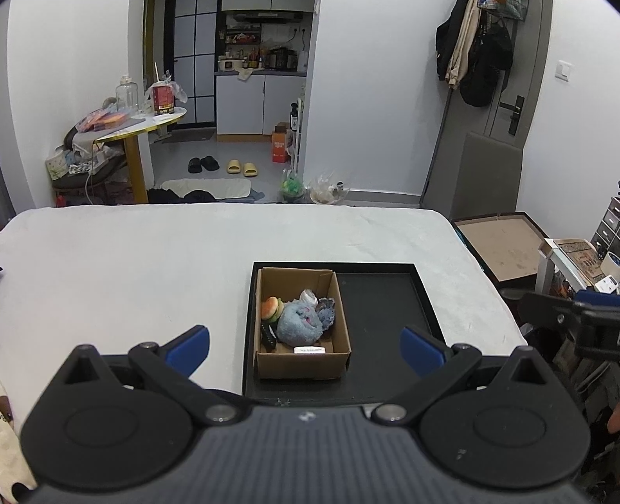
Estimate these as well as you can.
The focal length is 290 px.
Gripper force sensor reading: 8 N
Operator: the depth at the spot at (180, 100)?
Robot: 108.8 centimeters.
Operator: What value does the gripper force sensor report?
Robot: 8 N
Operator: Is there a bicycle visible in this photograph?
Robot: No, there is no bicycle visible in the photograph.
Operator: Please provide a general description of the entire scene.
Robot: A robot's black gripper with blue pads extends over a large white surface, on which a black tray holds an open cardboard box of assorted items. Behind it are a doorway leading to a kitchen area, a small cluttered table on the left, and a door with clothing and a bag hanging on the right.
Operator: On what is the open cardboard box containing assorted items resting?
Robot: A black tray
